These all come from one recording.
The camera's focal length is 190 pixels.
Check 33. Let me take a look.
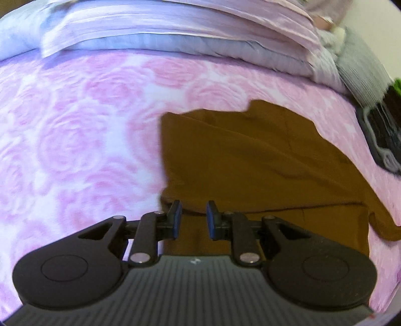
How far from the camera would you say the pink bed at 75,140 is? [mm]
It's about 241 millimeters away.
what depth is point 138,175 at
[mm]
Close to 239 millimeters.
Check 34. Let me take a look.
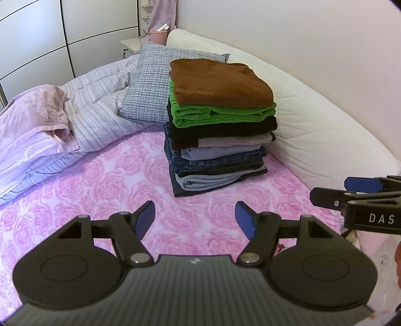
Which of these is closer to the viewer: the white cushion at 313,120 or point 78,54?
Closer: the white cushion at 313,120
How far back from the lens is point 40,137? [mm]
The depth is 491 millimeters.
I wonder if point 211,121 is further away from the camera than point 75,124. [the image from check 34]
no
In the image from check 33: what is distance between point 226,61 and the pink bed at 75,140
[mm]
I get 421 millimeters.
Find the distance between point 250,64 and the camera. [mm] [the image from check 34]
Approximately 707 millimeters.
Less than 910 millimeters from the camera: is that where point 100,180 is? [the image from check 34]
yes
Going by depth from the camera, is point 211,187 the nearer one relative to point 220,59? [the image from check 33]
yes
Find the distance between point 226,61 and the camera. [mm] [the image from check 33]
Maybe 453 millimeters.
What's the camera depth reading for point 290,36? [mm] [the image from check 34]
It's 608 millimeters away.
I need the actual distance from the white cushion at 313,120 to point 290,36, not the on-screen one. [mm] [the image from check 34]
~419 millimeters
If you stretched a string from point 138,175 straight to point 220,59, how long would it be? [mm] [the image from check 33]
It's about 387 millimeters.
